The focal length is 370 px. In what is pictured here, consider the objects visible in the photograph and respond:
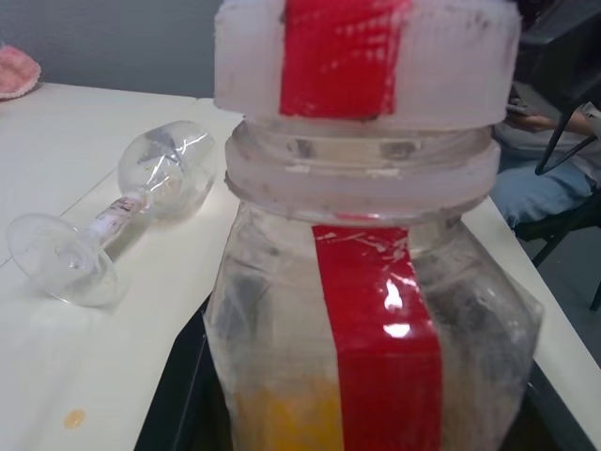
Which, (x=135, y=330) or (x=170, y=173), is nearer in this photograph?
(x=135, y=330)

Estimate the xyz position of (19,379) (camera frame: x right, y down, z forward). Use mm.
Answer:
(-154, 83, 200)

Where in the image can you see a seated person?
(536, 155)

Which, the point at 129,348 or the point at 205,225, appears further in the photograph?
the point at 205,225

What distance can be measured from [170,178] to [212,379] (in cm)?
29.2

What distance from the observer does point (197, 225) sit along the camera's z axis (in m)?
0.325

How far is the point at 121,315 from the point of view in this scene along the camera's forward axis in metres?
0.239

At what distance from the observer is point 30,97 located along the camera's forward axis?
62.2cm

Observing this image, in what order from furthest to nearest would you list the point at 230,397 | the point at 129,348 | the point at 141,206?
the point at 141,206
the point at 129,348
the point at 230,397

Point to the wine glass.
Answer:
(141, 202)

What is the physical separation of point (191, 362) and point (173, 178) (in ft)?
0.952

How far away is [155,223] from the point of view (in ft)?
1.063

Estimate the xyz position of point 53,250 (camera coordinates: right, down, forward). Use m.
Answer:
(-0.168, 0.016, 0.248)

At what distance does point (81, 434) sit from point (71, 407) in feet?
0.057

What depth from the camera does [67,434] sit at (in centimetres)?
17.8

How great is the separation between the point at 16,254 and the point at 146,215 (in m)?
0.105

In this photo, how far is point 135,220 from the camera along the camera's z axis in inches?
12.86

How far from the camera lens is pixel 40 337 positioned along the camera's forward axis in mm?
222

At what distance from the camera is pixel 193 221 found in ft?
1.079
